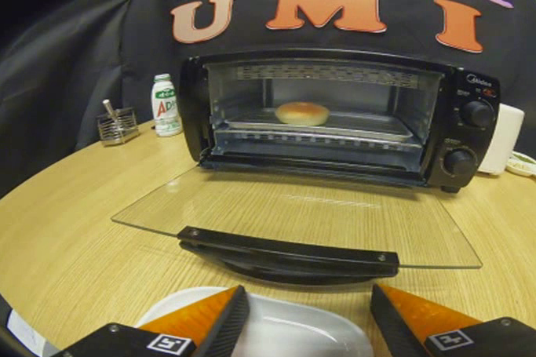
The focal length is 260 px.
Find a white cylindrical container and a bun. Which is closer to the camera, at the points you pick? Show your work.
White cylindrical container: at (162, 92), depth ≈ 53.3 cm
Bun: at (298, 113), depth ≈ 33.0 cm
Comparison: 33.0 < 53.3
Closer: bun
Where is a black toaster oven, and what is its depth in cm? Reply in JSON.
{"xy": [403, 132], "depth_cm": 30.5}
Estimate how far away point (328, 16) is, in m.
0.614
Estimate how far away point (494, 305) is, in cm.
15.9
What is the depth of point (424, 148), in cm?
27.2
